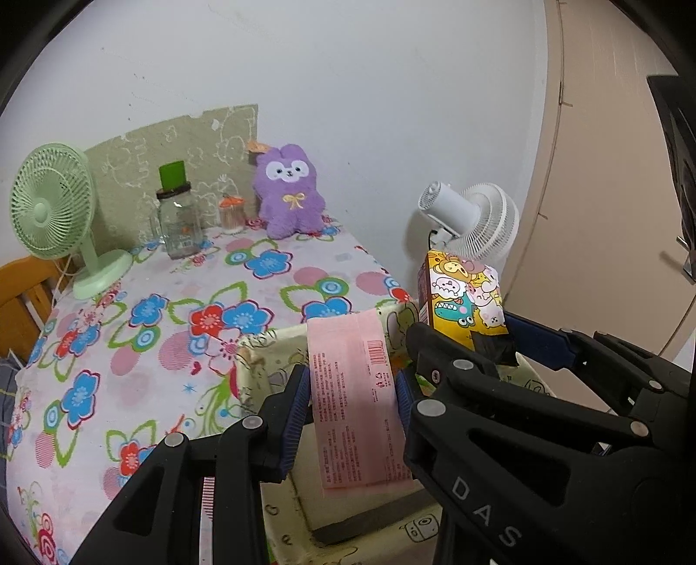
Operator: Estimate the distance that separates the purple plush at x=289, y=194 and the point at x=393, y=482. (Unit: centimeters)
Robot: From the purple plush at x=289, y=194 to the point at x=393, y=482 it is 50.8 cm.
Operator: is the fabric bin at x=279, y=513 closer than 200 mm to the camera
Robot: yes
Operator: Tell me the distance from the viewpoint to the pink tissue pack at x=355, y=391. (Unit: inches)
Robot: The pink tissue pack at x=355, y=391 lies at roughly 4.5 in from the camera.
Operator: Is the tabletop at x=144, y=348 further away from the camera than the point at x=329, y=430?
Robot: yes
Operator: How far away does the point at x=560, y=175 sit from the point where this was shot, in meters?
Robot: From the viewpoint of this photo, the point at x=560, y=175 is 0.707 m away.
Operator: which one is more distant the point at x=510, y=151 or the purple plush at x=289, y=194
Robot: Checking the point at x=510, y=151 against the purple plush at x=289, y=194, the farther from the camera turns out to be the point at x=510, y=151.
